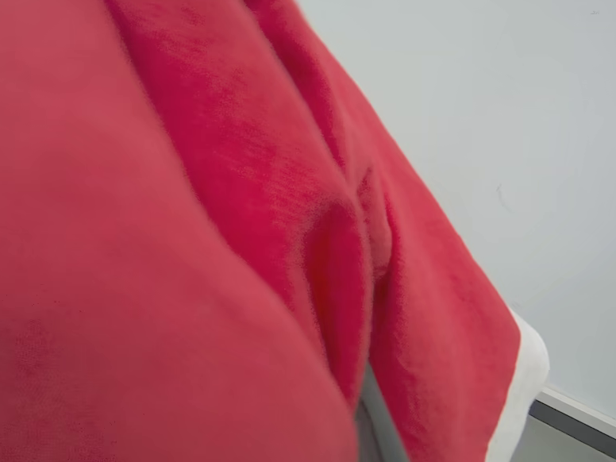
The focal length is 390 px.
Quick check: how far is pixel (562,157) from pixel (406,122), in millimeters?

243 mm

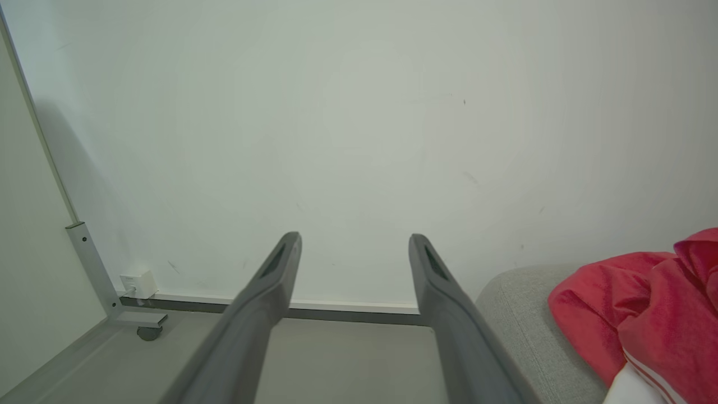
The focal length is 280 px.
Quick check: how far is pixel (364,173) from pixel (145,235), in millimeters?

725 mm

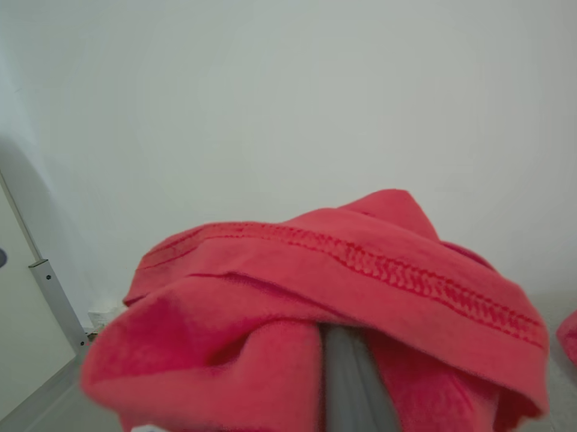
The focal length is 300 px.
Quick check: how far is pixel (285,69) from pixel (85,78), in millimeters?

489 mm

